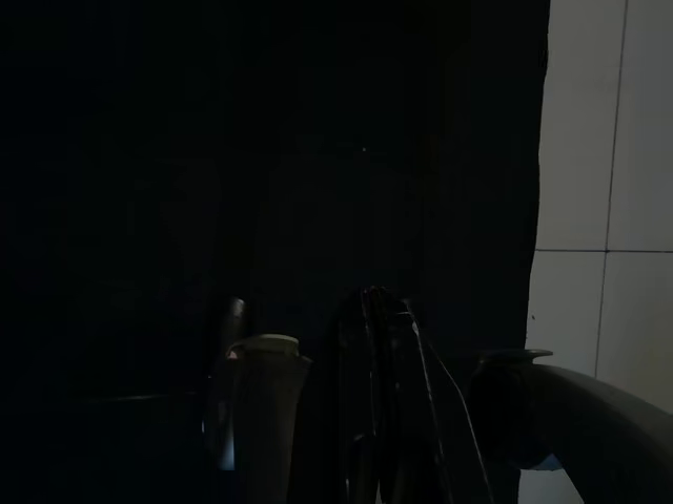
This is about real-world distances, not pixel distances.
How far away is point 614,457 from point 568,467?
2.9cm

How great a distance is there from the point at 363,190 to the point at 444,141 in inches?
6.35

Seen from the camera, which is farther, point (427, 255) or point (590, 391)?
point (427, 255)

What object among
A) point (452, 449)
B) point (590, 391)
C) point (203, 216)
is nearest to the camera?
point (452, 449)

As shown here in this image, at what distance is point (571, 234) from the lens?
780mm

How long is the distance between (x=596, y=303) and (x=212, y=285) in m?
0.724

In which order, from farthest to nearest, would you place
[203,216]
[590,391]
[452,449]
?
[203,216]
[590,391]
[452,449]

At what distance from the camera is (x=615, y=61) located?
30.37 inches

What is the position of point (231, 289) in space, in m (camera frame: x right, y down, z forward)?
(-0.151, 0.053, 0.607)

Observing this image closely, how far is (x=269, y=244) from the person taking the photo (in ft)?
2.017

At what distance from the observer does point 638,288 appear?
2.777 ft

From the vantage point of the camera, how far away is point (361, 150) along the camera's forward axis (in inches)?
25.14

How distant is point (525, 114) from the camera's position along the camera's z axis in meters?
0.719

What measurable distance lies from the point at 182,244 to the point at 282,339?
30.2 centimetres

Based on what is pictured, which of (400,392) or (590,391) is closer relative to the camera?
(400,392)

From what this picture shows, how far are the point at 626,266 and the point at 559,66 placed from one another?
412mm

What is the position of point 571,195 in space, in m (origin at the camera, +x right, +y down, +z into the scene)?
(0.434, -0.106, 0.771)

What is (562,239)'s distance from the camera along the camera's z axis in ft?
2.539

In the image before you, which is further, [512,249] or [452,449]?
[512,249]

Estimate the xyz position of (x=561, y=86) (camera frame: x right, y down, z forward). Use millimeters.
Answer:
(397, -294, 736)

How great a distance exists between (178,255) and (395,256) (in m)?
0.326

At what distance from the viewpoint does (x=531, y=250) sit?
75.4cm

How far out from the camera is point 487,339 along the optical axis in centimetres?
73.7
